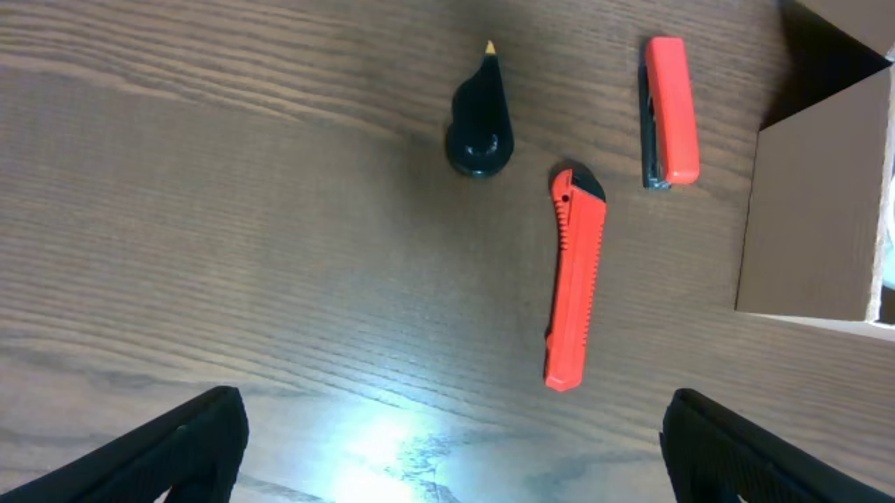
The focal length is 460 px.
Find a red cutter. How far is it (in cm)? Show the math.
Location: (576, 190)
Opposite edges: (573, 388), (579, 166)
Span in pixels = sqrt((579 - 573)**2 + (388 - 166)**2) = 222 px
Physical span ~ 15.0 cm
Distance = focal length * physical span / span in pixels = 460 * 15.0 / 222 = 31.1 cm
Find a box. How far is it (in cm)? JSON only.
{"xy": [825, 154], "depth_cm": 26.3}
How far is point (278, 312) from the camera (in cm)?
30.9
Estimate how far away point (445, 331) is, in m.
0.312
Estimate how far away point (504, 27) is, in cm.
33.1
